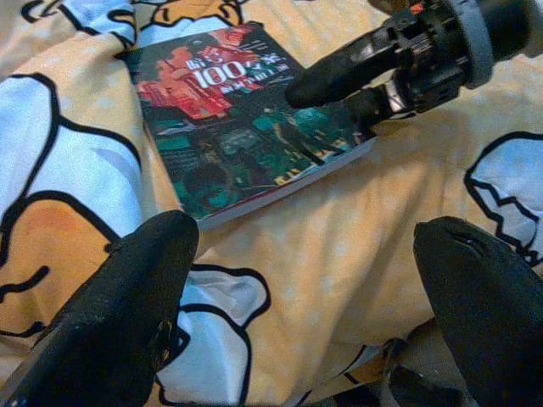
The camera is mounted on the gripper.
I'm trying to figure out how much farther back the spot at 312,287 is than the spot at 189,264. Any idea? Answer in a sentence. Compared with the spot at 189,264, the spot at 312,287 is farther from the lens by 15.0 cm.
Give the 3D distance separating the spot at 312,287 and the spot at 481,120. Answer in a sentence. Going straight from the spot at 312,287 to the spot at 481,120 covers 19.7 cm.
Which is further off, the spot at 118,133 or the spot at 484,370? Answer in a sentence. Depth comparison of the spot at 118,133 and the spot at 484,370: the farther is the spot at 118,133.
